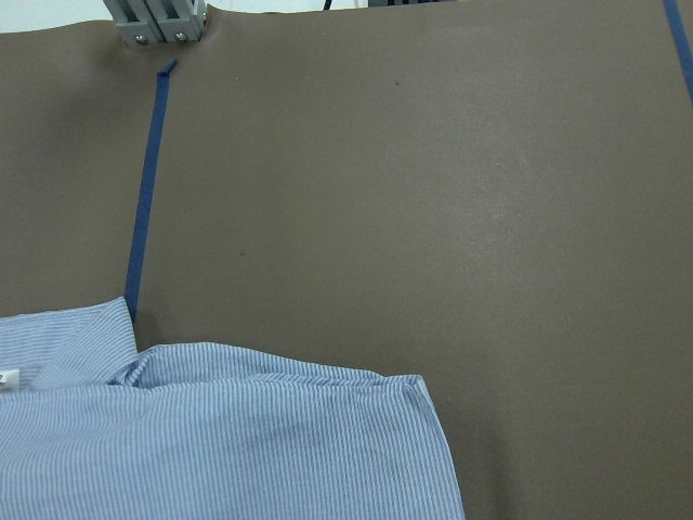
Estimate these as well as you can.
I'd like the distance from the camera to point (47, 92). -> 40.5 cm.
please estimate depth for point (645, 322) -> 30.5 cm.
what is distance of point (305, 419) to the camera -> 29.8 cm.
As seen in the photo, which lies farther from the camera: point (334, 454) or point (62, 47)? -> Point (62, 47).
